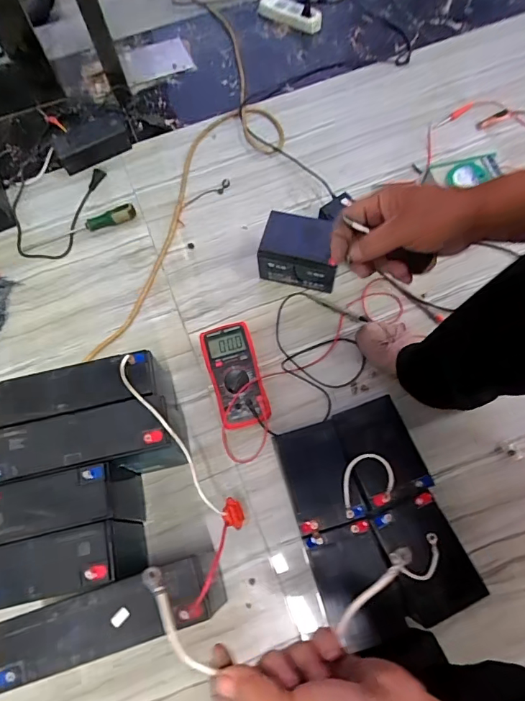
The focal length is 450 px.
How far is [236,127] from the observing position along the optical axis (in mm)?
1034

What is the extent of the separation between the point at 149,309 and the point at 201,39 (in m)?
0.725

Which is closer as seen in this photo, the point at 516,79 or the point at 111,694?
the point at 111,694

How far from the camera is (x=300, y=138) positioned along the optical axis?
1.013 meters

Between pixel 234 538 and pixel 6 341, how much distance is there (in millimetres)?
576

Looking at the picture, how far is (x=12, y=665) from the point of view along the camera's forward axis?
1.742 feet

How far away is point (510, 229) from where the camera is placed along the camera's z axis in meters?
0.392

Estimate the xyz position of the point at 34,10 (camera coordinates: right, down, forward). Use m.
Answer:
(-0.797, -1.190, 1.573)

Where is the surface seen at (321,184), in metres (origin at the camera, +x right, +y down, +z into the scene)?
(0.129, -0.360, 0.974)

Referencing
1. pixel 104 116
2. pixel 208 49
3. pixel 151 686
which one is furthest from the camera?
pixel 208 49

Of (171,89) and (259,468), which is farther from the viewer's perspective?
(171,89)

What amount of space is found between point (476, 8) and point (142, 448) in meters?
1.378

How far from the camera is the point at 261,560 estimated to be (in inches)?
28.12

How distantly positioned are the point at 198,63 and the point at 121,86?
0.195m

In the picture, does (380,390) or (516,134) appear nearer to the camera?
(380,390)

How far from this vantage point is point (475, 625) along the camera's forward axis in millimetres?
659

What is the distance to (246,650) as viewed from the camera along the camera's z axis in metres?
0.664

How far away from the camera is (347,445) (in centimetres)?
67.4

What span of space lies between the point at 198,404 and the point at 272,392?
138 millimetres

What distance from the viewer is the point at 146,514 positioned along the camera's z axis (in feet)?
2.453

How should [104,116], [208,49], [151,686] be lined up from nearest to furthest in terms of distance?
[151,686]
[104,116]
[208,49]

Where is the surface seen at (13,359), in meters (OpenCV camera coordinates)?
(-0.478, 0.017, 0.862)

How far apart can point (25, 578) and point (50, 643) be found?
3.32 inches
